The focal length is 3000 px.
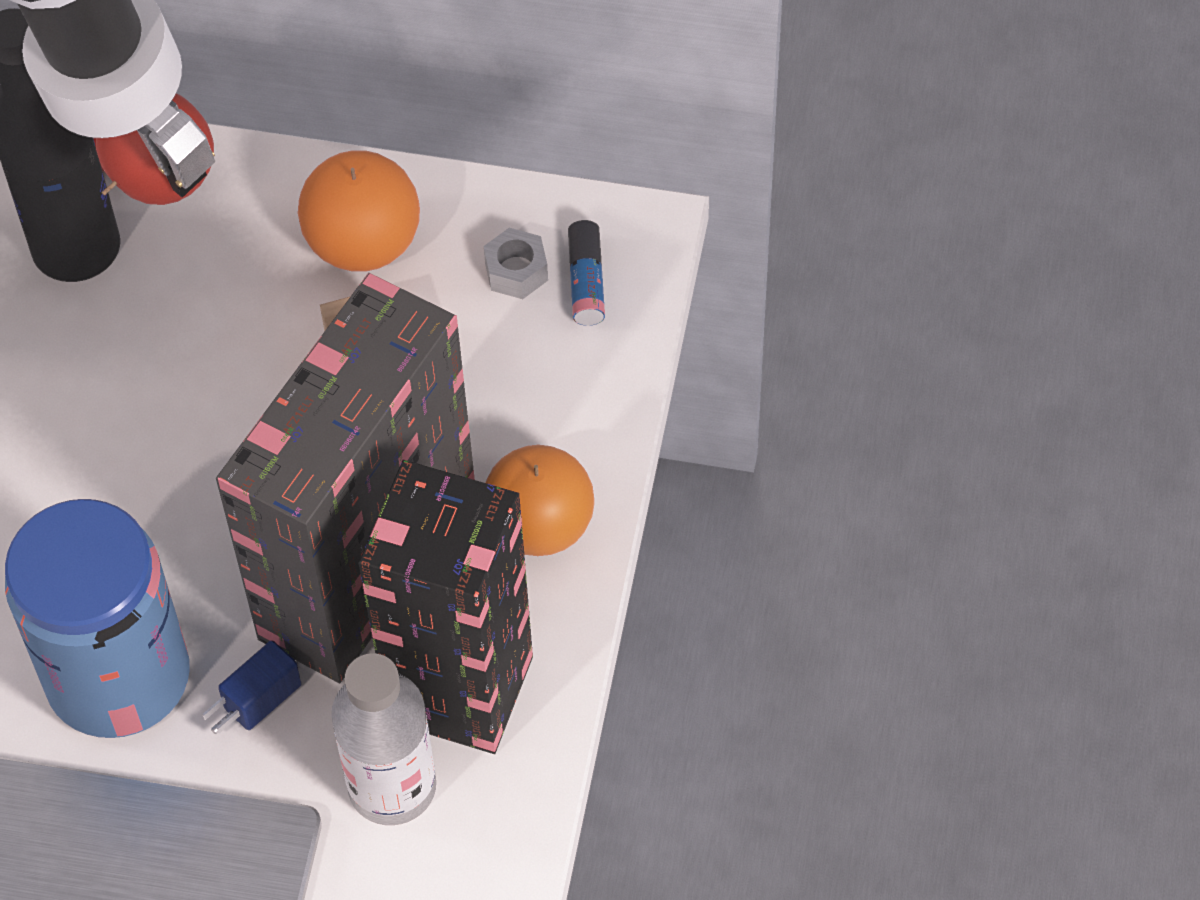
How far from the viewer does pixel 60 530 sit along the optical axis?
1.72m

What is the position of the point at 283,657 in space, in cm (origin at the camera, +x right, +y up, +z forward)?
(-19.0, -12.5, 180.3)

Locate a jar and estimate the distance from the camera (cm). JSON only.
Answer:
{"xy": [97, 618], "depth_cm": 168.9}

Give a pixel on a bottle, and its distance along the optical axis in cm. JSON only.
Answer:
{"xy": [383, 742], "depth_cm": 169.1}

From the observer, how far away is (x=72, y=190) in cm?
190.1

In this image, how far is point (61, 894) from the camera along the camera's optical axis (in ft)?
5.75

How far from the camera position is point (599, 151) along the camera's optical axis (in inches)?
95.89

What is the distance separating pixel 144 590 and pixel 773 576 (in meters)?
1.15

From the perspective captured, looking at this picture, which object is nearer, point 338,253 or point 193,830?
point 193,830

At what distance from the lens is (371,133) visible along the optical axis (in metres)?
2.48

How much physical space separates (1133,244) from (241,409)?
128.9 centimetres

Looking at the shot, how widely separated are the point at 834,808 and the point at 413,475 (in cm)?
108.7

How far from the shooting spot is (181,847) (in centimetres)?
176.6

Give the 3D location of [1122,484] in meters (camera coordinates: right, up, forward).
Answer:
(0.492, -0.032, 2.822)

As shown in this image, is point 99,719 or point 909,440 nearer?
point 99,719

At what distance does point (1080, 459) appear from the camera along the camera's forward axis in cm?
283.7

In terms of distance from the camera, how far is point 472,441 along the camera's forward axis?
75.43 inches

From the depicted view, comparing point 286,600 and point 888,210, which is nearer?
point 286,600

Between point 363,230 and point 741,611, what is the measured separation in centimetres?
92.8
